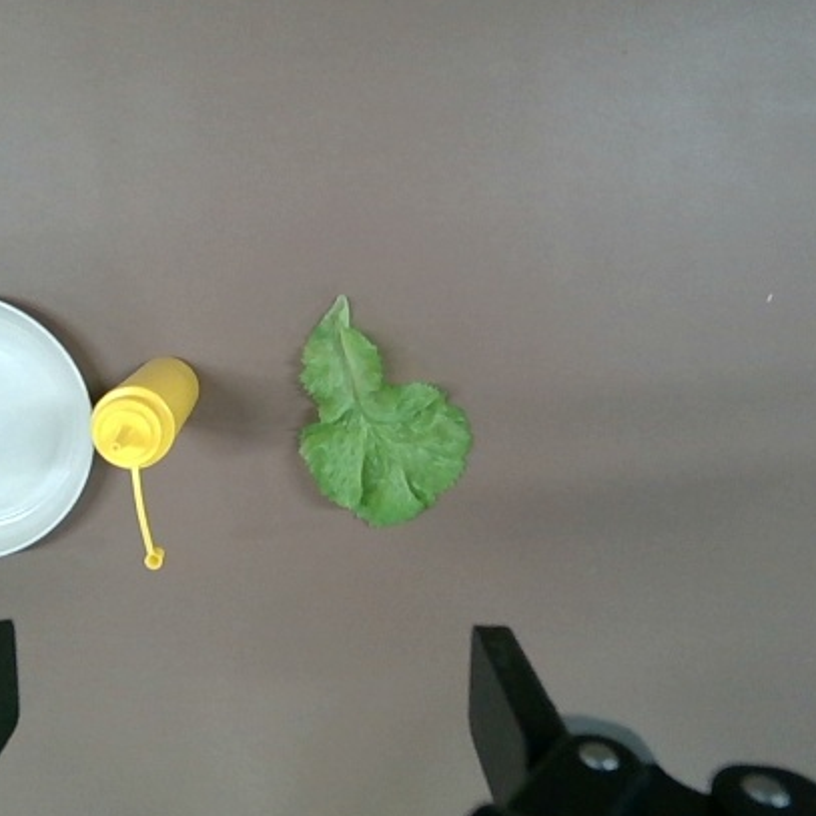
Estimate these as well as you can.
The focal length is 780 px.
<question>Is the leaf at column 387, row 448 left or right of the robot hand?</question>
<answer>Confirmed: right.</answer>
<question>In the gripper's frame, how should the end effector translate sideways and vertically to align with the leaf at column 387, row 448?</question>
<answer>Move the gripper 0.078 metres to the right and 0.050 metres down.</answer>
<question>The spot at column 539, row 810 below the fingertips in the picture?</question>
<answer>Yes.</answer>
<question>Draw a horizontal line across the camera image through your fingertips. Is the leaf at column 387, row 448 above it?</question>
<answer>Yes.</answer>
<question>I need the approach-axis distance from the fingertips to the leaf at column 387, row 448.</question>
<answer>Still 0.402 metres.</answer>
